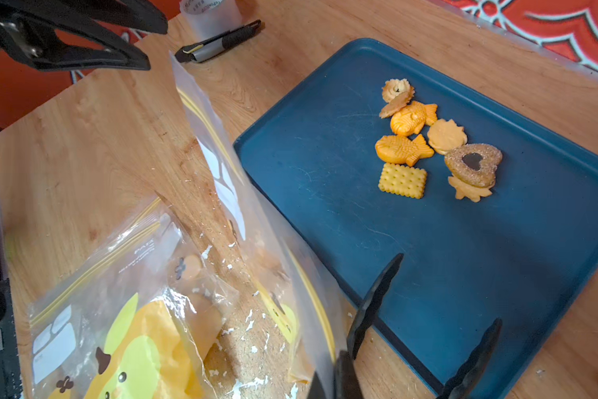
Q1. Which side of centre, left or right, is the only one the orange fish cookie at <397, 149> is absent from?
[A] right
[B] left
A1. [B]

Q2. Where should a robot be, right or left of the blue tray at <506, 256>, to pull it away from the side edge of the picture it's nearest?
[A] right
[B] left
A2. [B]

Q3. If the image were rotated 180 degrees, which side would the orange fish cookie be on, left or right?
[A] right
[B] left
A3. [B]

